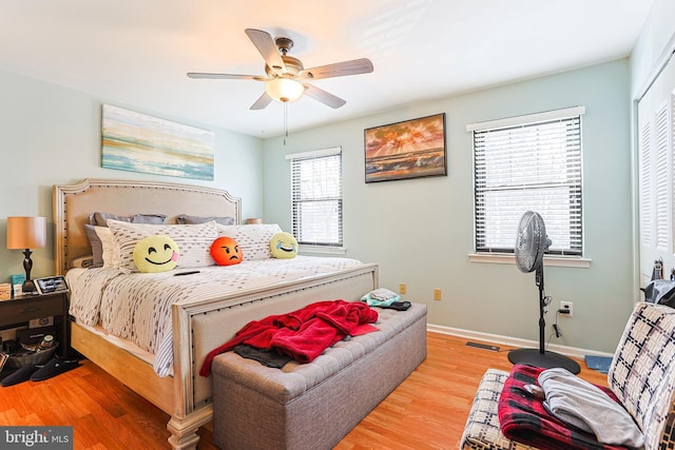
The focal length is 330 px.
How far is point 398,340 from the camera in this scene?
2.27 metres

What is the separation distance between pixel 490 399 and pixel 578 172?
91.5 inches

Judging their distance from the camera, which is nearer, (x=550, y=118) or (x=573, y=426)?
(x=573, y=426)

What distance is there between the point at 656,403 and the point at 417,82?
9.11 feet

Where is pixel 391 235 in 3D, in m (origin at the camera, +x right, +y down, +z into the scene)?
(0.62, 0.12, 3.77)

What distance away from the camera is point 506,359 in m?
2.73

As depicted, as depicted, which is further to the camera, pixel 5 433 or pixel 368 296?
pixel 368 296

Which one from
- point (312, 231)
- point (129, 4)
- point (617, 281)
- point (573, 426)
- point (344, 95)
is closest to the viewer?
point (573, 426)

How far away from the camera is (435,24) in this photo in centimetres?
216

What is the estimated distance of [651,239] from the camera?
85.8 inches

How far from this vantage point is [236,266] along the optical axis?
9.33 ft

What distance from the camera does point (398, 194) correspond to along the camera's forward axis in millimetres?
3723

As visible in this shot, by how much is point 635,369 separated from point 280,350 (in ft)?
4.77

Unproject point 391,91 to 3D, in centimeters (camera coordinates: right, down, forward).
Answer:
(53, -131, 325)

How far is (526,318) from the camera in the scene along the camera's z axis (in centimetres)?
301

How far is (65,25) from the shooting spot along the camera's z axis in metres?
2.14

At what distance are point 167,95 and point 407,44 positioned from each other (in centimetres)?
235

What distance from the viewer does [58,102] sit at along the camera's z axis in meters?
3.01

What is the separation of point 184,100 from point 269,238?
1.67 meters

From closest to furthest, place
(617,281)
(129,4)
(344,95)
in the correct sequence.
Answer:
1. (129,4)
2. (617,281)
3. (344,95)

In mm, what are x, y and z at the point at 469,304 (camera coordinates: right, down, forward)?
(1305, 780, 3279)

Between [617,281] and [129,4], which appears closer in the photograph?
[129,4]

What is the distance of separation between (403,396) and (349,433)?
0.53 metres
